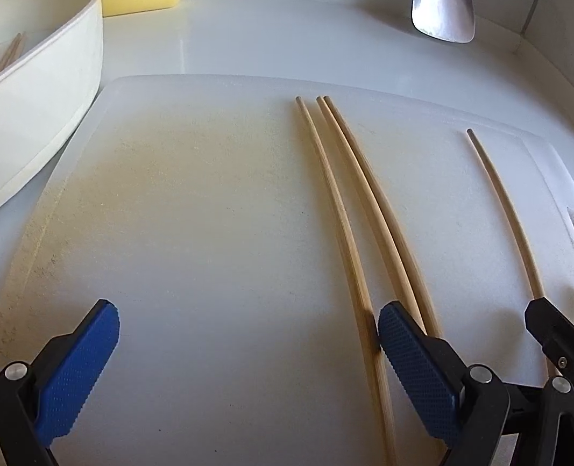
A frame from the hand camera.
- Check whether the point at [267, 250] lies at a greater depth than the point at [328, 389]. (yes/no)
- Yes.
- Check whether the point at [533, 224] lies at a greater depth than the point at [142, 322]. (yes/no)
- Yes.
- Check whether the point at [460, 279] lies at a greater depth than the point at [196, 55]. (yes/no)
- No.
- What is the distance between the camera and the point at [388, 97] in m? Round it.
- 0.22 meters.
